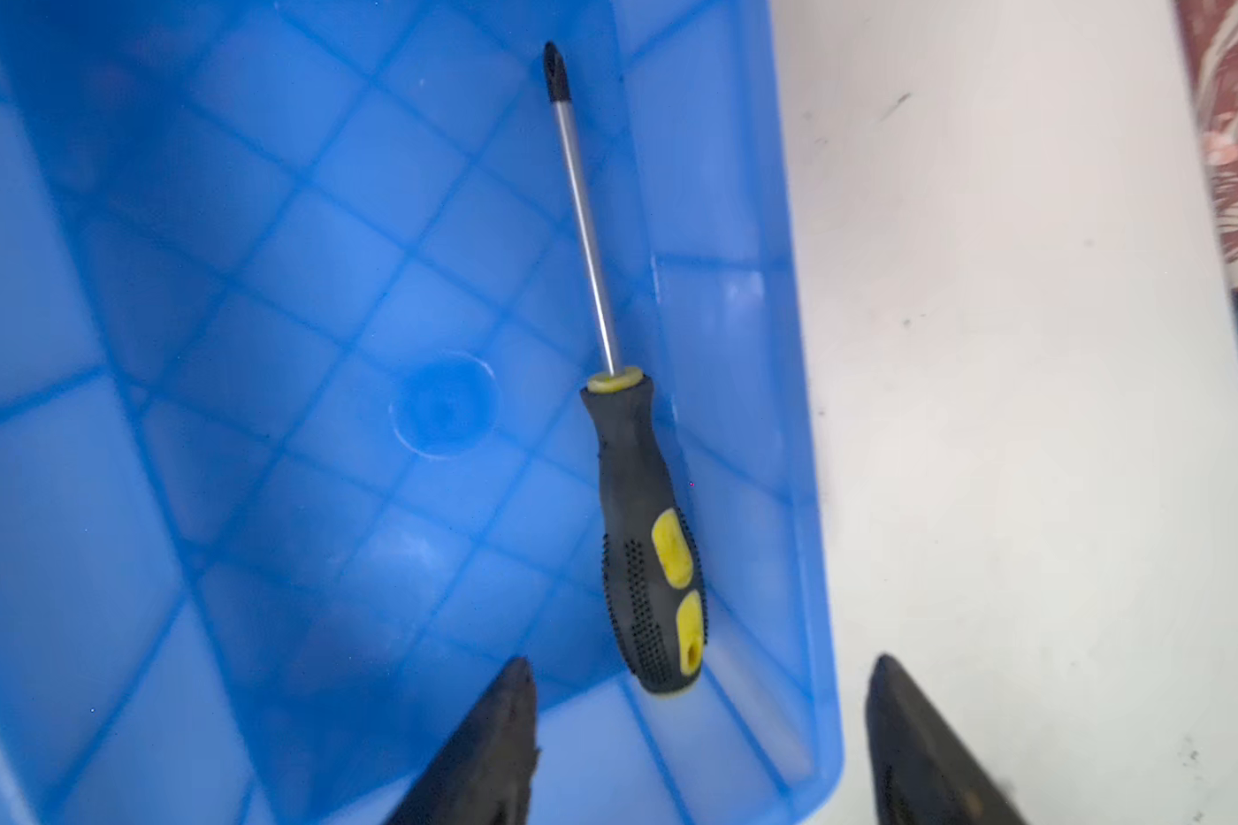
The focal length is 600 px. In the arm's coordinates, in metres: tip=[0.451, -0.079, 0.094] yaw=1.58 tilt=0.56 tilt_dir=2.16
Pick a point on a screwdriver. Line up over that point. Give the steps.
Screwdriver: at (651, 564)
Spot straight below the gripper: (569, 500)
Gap right in the picture ≈ 0.012 m
Gap up in the picture ≈ -0.008 m
Picture right, in the arm's axes = (cos(yaw), sin(yaw)) = (cos(1.58), sin(1.58)) = (-0.009, 1.000)
Picture up, in the arm's axes = (-sin(yaw), cos(yaw)) = (-1.000, -0.009)
Move = gap right × picture right + gap up × picture up = 0.012 × (-0.009, 1.000) + (-0.008) × (-1.000, -0.009) = (0.008, 0.012) m
New position = tip + move = (0.451, -0.079) + (0.008, 0.012) = (0.459, -0.067) m
Length of the move = √(0.008² + 0.012²) = 0.014 m
Lined up already (within 0.02 m)? 0.014 < 0.02, so yes
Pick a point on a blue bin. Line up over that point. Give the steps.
Blue bin: at (226, 513)
Spot straight below the gripper: (569, 500)
Gap right in the picture ≈ -0.074 m
Gap up in the picture ≈ 0.011 m, after correcting for the viewing angle (in raw pixels, the point is below the landing spot)
Picture right, in the arm's axes = (cos(yaw), sin(yaw)) = (cos(1.58), sin(1.58)) = (-0.009, 1.000)
Picture up, in the arm's axes = (-sin(yaw), cos(yaw)) = (-1.000, -0.009)
Move = gap right × picture right + gap up × picture up = -0.074 × (-0.009, 1.000) + 0.011 × (-1.000, -0.009) = (-0.010, -0.074) m
New position = tip + move = (0.451, -0.079) + (-0.010, -0.074) = (0.441, -0.153) m
Length of the move = √((-0.010)² + (-0.074)²) = 0.075 m
Lined up already (within 0.02 m)? 0.075 ≥ 0.02, so no
